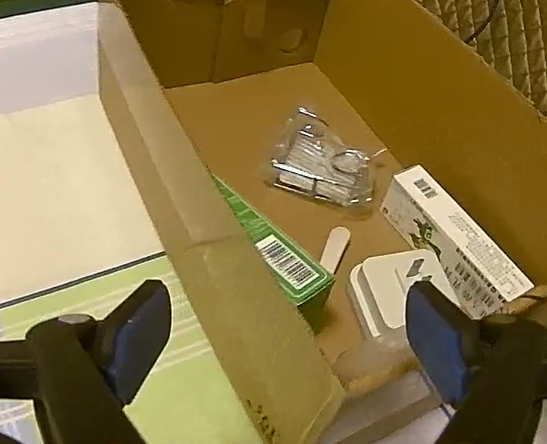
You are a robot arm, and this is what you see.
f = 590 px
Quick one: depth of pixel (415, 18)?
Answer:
Roughly 40.7 centimetres from the viewpoint.
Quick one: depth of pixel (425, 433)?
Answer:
Roughly 33.0 centimetres from the viewpoint.
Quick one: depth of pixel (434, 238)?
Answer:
Roughly 39.5 centimetres from the viewpoint.
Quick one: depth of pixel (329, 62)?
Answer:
Roughly 52.6 centimetres from the viewpoint.
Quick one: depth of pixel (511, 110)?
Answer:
Roughly 35.1 centimetres from the viewpoint.
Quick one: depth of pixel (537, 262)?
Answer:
Roughly 36.8 centimetres from the viewpoint.
